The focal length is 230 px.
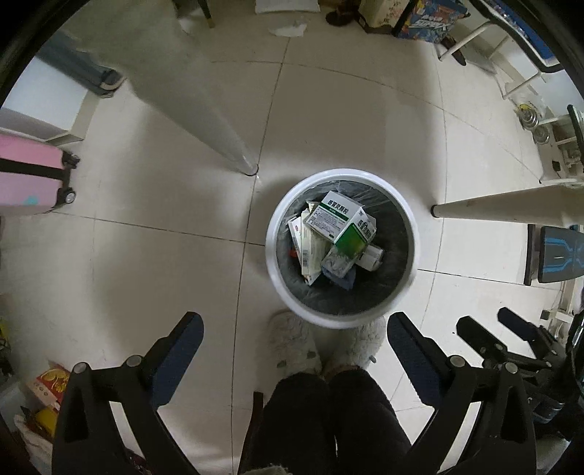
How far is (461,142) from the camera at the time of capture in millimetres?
366

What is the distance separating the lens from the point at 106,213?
361mm

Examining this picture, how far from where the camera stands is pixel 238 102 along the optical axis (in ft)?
1.137

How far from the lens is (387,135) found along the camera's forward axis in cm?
36.7

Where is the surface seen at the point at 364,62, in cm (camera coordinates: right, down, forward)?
(15.3, -39.8, 33.9)

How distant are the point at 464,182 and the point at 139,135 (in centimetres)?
71.6

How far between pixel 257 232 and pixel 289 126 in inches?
7.86

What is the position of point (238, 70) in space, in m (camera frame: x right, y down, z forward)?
(-0.111, -0.359, 0.337)

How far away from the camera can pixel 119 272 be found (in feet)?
1.235

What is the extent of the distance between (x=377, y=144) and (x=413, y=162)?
3.29 inches

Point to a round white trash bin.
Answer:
[277, 277]

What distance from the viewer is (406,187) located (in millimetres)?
376

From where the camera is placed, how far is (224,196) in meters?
0.375

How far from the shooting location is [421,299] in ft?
1.295

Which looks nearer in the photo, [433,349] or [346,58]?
[433,349]

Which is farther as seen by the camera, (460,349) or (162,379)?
(460,349)

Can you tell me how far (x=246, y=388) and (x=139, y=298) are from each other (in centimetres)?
29.8

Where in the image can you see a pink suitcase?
(29, 179)

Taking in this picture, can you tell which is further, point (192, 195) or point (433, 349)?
point (192, 195)
